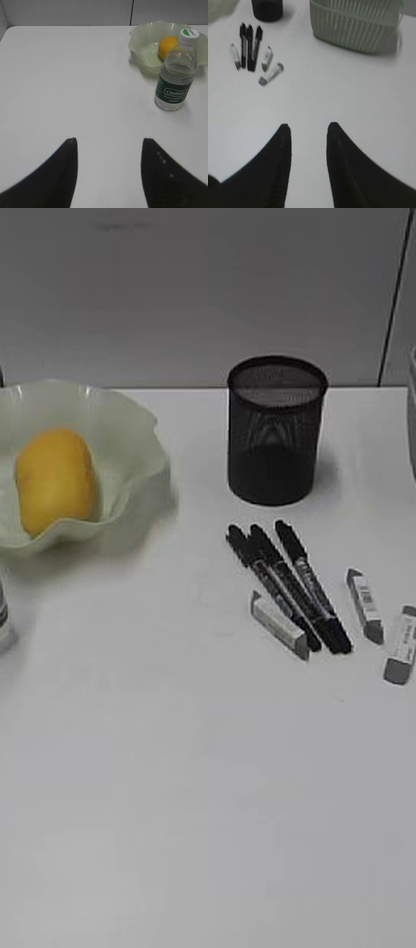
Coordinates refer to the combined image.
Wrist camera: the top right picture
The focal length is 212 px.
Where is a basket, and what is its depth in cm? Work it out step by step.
Position in the image: (356, 22)
Edge pixels: (311, 27), (398, 27)
Size in pixels = 398 − 311 = 87 px
Real size ≈ 18.9 cm
Depth = focal length × real size / size in pixels = 212 × 18.9 / 87 = 46.1 cm
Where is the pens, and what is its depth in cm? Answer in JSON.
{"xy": [249, 45], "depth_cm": 47.2}
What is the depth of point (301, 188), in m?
0.322
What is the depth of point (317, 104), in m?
0.409
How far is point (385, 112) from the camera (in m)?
0.412
